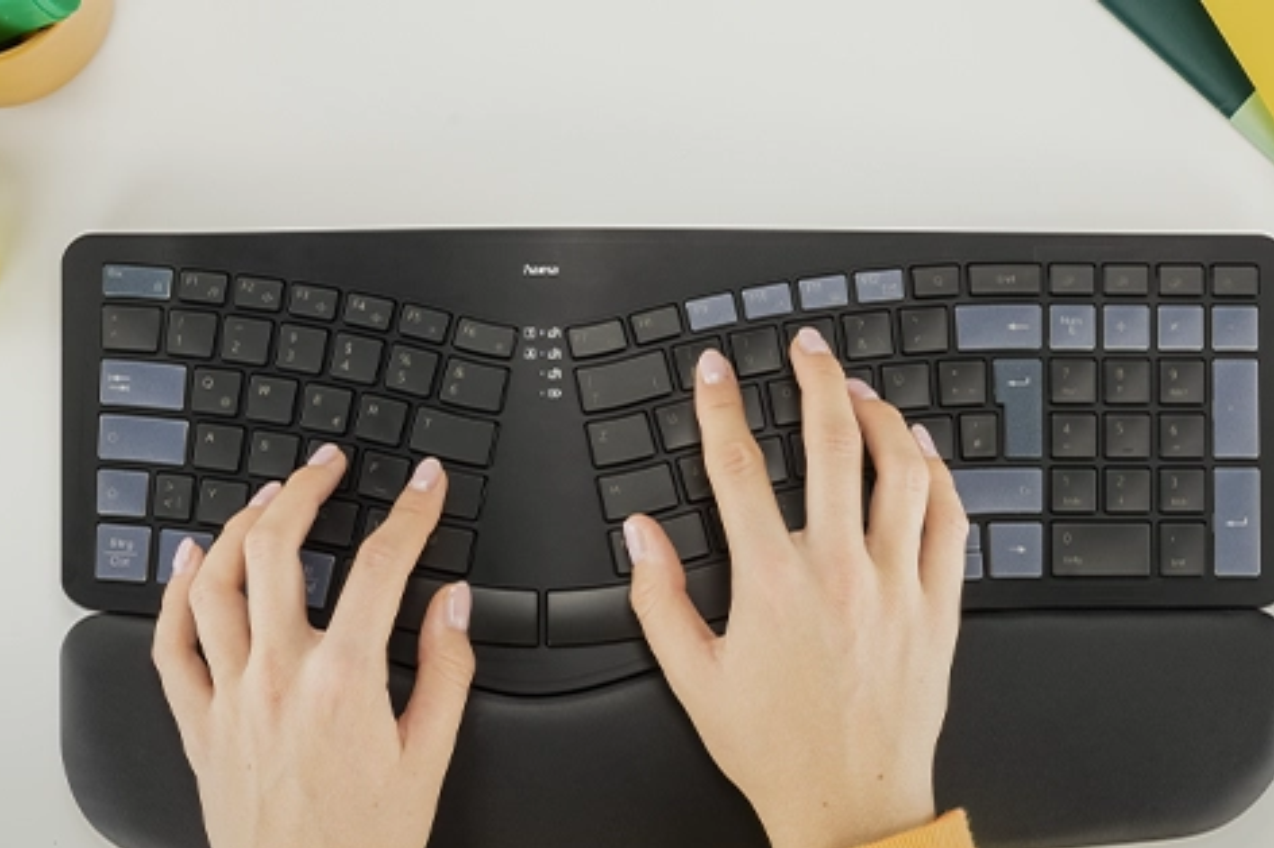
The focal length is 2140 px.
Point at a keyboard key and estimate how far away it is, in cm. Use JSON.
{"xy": [1237, 522], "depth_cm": 75.2}
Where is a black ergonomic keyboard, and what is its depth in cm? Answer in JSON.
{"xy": [603, 414], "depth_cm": 73.9}
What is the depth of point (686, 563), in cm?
74.3
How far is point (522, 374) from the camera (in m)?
0.738
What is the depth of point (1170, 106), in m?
0.780
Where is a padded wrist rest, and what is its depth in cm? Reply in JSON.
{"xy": [686, 827], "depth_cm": 74.4}
